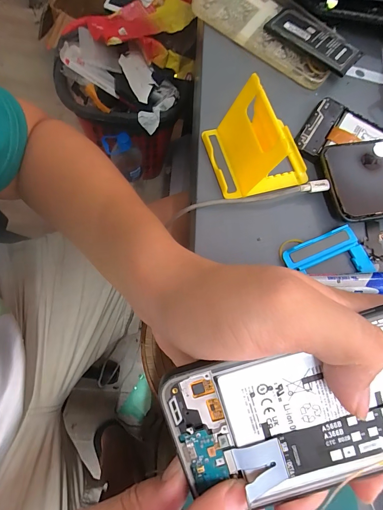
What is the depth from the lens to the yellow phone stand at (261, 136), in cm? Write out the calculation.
Edges: (253, 73), (303, 183)
Real size across the view ≈ 9.7 cm
Size in the image = √((303 - 253)² + (183 - 73)²) = 121 px
Focal length ≈ 280 px
Distance from the camera = focal length × real size / size in the image = 280 × 9.7 / 121 = 22.4 cm
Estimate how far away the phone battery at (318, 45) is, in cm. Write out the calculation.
Edges: (274, 16), (355, 64)
Real size across the view ≈ 9.6 cm
Size in the image = √((355 - 274)² + (64 - 16)²) = 94 px
Distance from the camera = focal length × real size / size in the image = 280 × 9.6 / 94 = 28.6 cm
